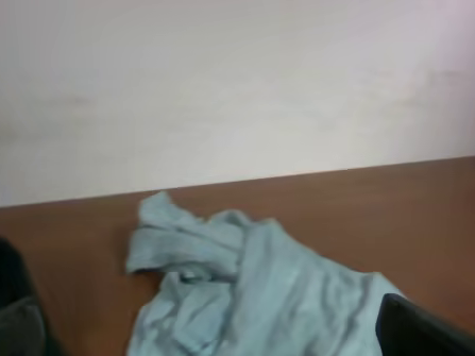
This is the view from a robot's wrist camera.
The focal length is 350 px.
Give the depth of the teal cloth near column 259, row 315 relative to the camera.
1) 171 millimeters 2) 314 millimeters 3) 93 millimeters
2
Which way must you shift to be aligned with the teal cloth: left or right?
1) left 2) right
2
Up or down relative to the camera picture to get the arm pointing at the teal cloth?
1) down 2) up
1
